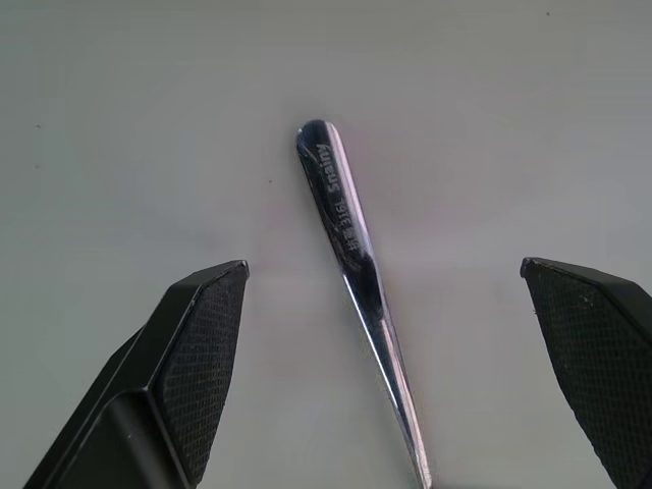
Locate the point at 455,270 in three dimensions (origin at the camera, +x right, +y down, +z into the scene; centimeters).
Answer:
(4.2, 0.8, 12.3)

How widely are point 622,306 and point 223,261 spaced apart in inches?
3.46

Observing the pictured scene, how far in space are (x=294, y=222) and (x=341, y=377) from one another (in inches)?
1.89

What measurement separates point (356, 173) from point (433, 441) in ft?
0.29

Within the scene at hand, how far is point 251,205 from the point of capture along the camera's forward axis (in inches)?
4.28

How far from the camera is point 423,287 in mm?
122

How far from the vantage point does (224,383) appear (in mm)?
83

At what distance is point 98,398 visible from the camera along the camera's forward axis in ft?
0.18

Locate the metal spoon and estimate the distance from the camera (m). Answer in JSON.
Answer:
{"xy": [357, 275], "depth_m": 0.117}

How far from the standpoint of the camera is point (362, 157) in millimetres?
114

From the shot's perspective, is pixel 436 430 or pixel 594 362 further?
pixel 436 430

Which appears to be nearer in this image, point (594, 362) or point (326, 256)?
point (594, 362)

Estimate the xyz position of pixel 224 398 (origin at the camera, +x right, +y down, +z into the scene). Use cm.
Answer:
(-2.0, 3.2, 8.3)

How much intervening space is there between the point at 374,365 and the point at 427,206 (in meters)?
0.05

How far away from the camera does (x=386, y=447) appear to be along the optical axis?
4.99 inches

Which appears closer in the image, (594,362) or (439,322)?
(594,362)

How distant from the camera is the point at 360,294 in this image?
0.387 ft

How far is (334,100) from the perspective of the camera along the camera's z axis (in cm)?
11.0
